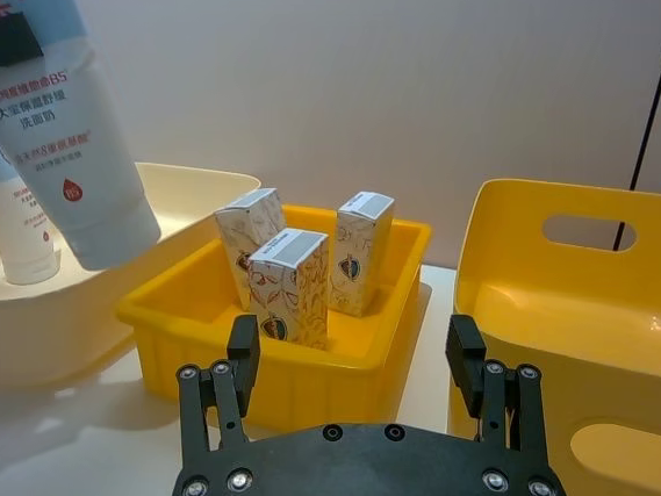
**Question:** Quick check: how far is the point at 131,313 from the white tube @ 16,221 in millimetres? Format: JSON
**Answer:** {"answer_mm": 238}

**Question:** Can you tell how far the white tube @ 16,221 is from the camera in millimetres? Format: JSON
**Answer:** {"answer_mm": 433}

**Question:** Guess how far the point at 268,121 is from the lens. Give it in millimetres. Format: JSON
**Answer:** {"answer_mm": 544}

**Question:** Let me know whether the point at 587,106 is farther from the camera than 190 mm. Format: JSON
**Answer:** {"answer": true}

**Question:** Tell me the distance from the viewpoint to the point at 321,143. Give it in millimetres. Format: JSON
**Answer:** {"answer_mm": 530}

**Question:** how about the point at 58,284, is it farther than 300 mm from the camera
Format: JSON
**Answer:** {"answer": true}

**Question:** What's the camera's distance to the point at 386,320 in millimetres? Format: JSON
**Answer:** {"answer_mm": 290}

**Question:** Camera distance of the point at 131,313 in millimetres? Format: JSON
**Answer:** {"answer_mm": 288}

